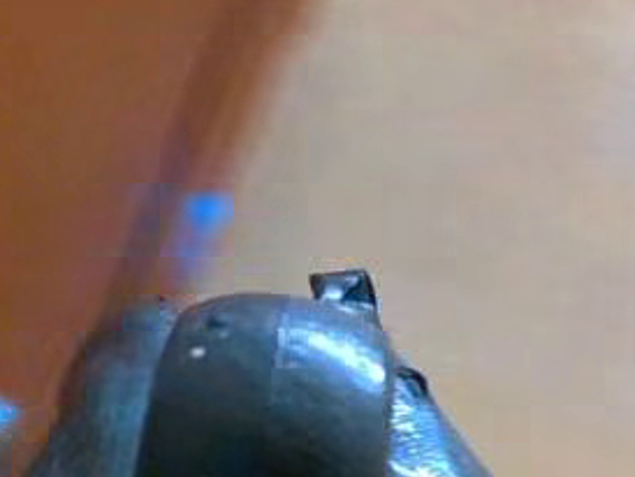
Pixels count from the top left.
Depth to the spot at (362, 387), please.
6 centimeters
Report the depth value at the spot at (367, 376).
6 centimeters
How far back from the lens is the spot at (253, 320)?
7 centimeters
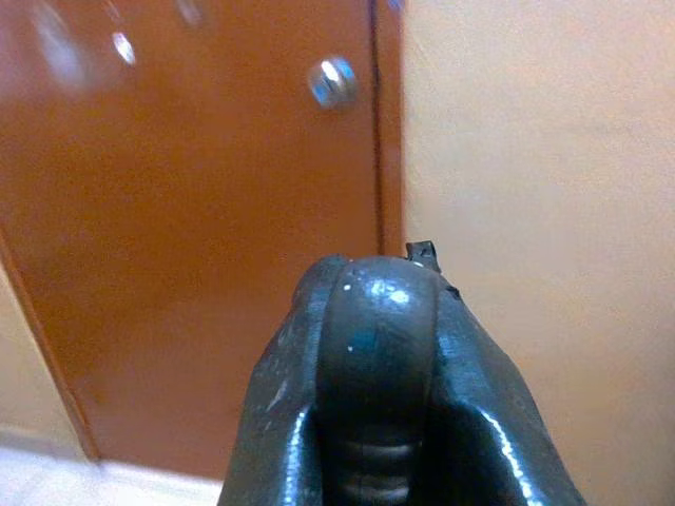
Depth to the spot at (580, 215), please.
57 centimeters
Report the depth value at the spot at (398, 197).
60 centimeters
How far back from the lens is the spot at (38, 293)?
90 centimeters
